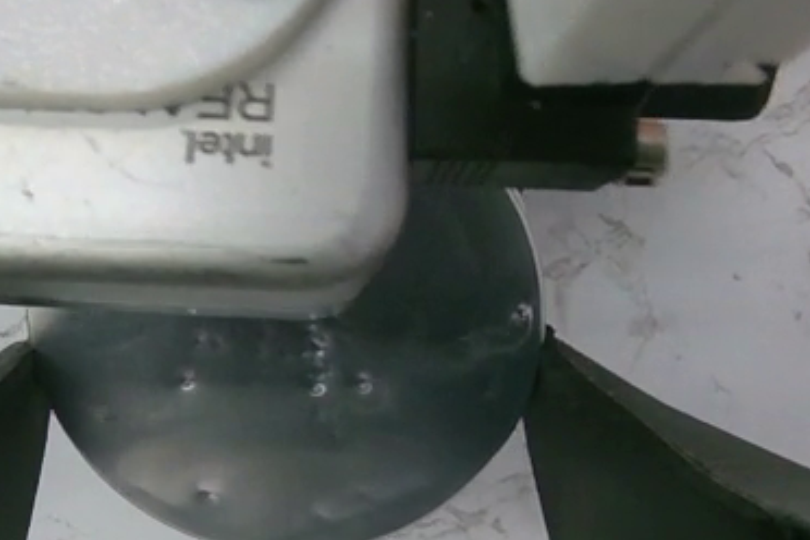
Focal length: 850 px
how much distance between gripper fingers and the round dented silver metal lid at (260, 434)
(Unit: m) ~0.015 meters
